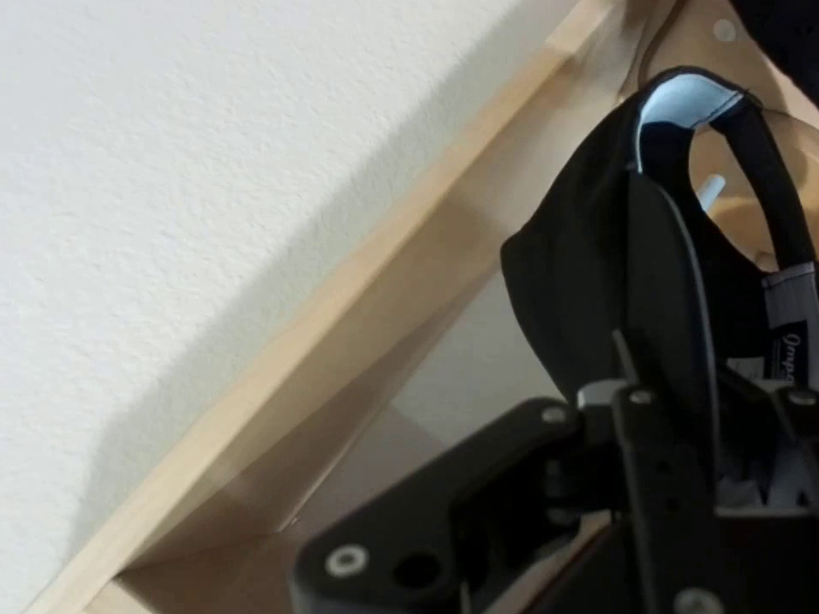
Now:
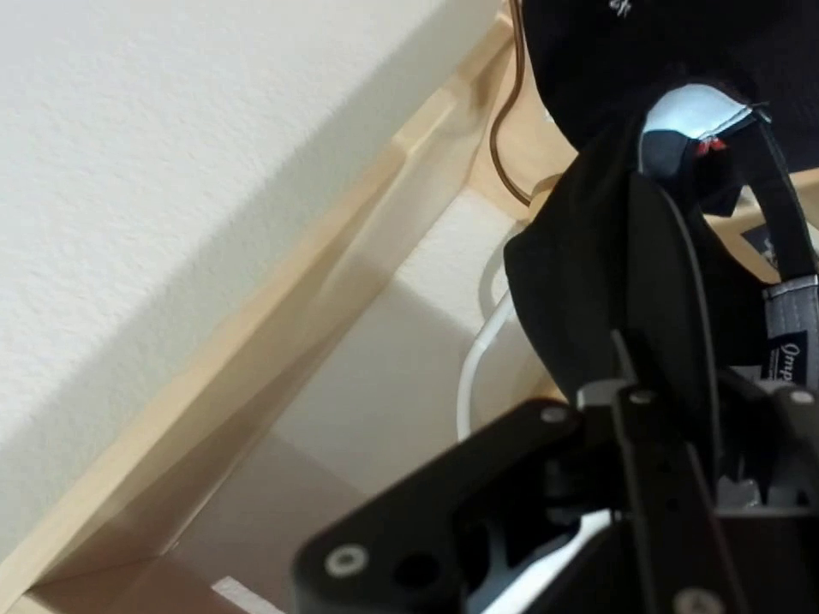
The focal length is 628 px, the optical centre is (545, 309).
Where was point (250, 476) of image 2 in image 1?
[369, 453]
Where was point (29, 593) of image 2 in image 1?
[117, 579]
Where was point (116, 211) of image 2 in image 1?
[241, 168]
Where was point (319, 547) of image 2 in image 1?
on the gripper
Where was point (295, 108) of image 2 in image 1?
[419, 56]
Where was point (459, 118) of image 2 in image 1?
[612, 35]
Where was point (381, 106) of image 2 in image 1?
[511, 51]
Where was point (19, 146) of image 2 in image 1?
[151, 104]
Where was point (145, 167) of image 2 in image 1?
[269, 122]
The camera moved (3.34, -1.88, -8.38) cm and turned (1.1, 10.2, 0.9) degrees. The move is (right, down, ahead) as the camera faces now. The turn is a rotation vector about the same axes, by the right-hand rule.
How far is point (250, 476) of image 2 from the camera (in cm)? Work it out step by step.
In image 1: (369, 453)
Lens distortion: small
With the camera's turn undone = (369, 453) rotated by (-1.1, -10.2, -0.9) degrees = (242, 480)
Shift in x = 242 - 250 = -8 px, too small to triangulate
Depth ~ 57.3 cm
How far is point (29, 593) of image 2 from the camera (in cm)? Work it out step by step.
In image 1: (117, 579)
Lens distortion: small
With the camera's turn undone = (117, 579) rotated by (-1.1, -10.2, -0.9) degrees = (-72, 646)
Shift in x = -72 - 29 = -101 px
Pixels from centre = -72 - 545 = -617 px
Depth = (focal length * move right - pixels from centre * move ahead) / shift = (628 * 3.34 - (-617) * (-8.38)) / (-101) = (2097.52 - 5170.46) / (-101) = -3072.94 / (-101) = 30.4 cm
